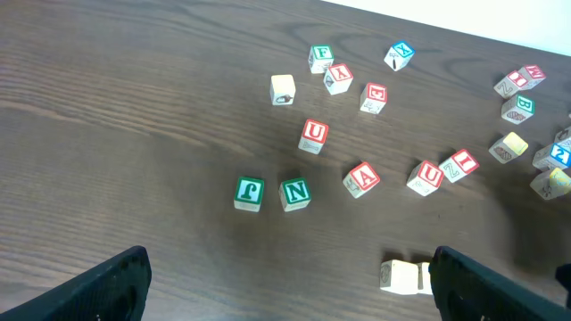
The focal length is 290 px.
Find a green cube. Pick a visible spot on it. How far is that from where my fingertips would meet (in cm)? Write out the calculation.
Where the fingertips would meet: pixel (284, 263), depth ≈ 9.5 cm
Green cube: pixel (248, 193), depth ≈ 33.0 cm
Forward = object depth - fingertip depth = 33.0 - 9.5 = 23.5 cm
Right of the fingertips ≈ -4.3 cm
Down from the fingertips ≈ 0.3 cm
Straight-line distance = √(forward² + right² + down²) = √(23.5² + (-4.3)² + 0.3²) = 23.9 cm
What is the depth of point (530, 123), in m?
0.476
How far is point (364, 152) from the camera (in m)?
0.408
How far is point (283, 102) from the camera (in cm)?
42.1
